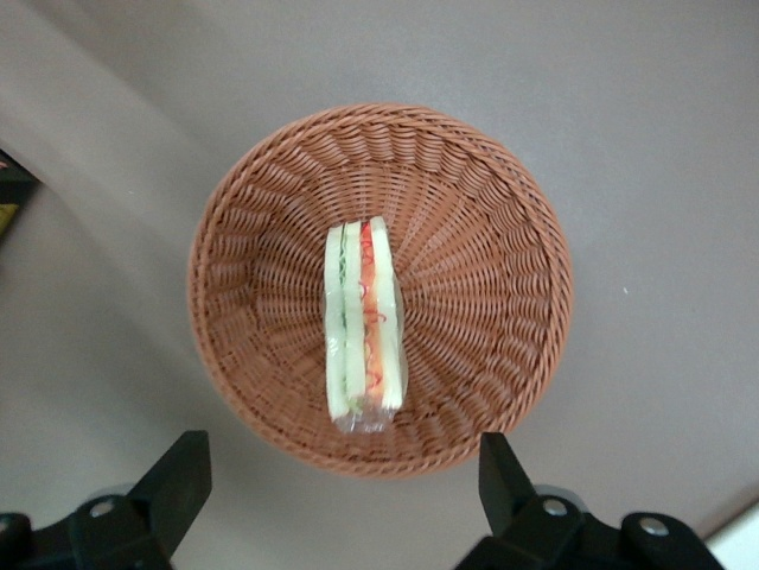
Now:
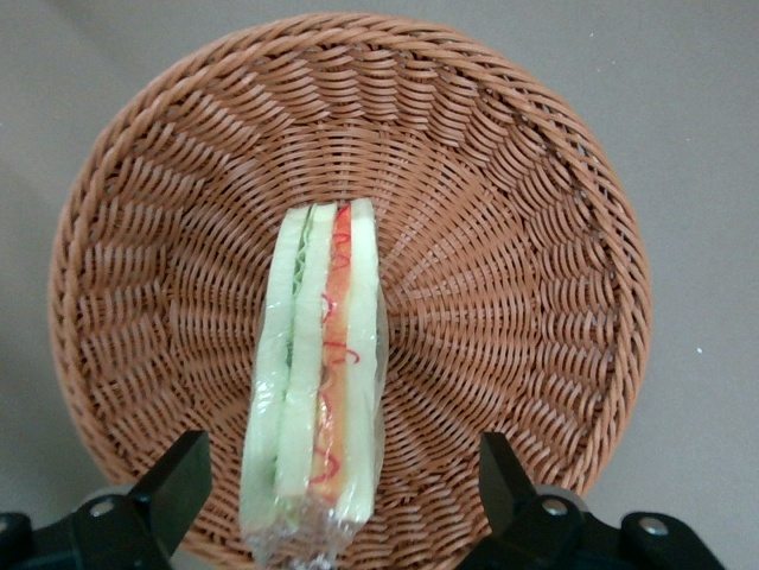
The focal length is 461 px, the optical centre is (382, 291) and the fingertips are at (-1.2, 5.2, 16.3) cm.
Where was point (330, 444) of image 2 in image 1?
[374, 367]
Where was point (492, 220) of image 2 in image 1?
[466, 218]
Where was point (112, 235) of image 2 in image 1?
[220, 259]
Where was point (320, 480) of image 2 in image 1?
[371, 386]
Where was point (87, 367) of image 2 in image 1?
[214, 344]
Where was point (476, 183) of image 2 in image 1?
[452, 194]
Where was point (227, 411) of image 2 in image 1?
[301, 367]
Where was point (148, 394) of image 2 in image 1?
[251, 359]
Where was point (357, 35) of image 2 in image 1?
[362, 119]
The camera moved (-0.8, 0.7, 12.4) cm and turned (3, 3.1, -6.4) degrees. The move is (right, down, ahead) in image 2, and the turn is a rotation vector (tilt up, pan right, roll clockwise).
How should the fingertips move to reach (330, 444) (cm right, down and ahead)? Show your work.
Match in image 1: (374, 367)
Lens distortion: small
With the camera's turn undone = (374, 367) rotated by (-3, -3.1, 6.4) degrees = (339, 389)
Shift in y = 389 − 444 = -55 px
Pixels from centre = 389 − 291 = 98 px
Depth = (focal length × move down − pixels from centre × move ahead) ÷ shift = (461 × 0.7 − 98 × 12.4) ÷ (-55) = (322.7 − 1215.2) ÷ (-55) = -892.5 ÷ (-55) = 16.2 cm
Right of the camera = (x − centre x) × depth ÷ focal length = (330 − 382) × 16.2 ÷ 461 = -1.8 cm
Down from the camera = (y − centre y) × depth ÷ focal length = (444 − 291) × 16.2 ÷ 461 = 5.4 cm
From the fingertips = (right, down, depth) − fingertips = (-1.8, 5.4, 16.2) − (-1.2, 5.2, 16.3) = (-0.6, 0.2, -0.1) cm
Would closing now pinch that exact spot? yes
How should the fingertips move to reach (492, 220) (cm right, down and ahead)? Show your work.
Match in image 1: (466, 218)
Lens distortion: small
With the camera's turn undone = (466, 218) rotated by (-3, -3.1, 6.4) degrees = (446, 251)
Shift in x = 446 − 492 = -46 px
Pixels from centre = 446 − 382 = 64 px
Depth = (focal length × move right − pixels from centre × move ahead) ÷ shift = (461 × (-0.8) − 64 × 12.4) ÷ (-46) = (-368.8 − 793.6) ÷ (-46) = -1162.4 ÷ (-46) = 25.3 cm
Right of the camera = (x − centre x) × depth ÷ focal length = (492 − 382) × 25.3 ÷ 461 = 6.0 cm
Down from the camera = (y − centre y) × depth ÷ focal length = (220 − 291) × 25.3 ÷ 461 = -3.9 cm
From the fingertips = (right, down, depth) − fingertips = (6.0, -3.9, 25.3) − (-1.2, 5.2, 16.3) = (7.2, -9.1, 9.0) cm
Would closing now pinch that exact spot? no
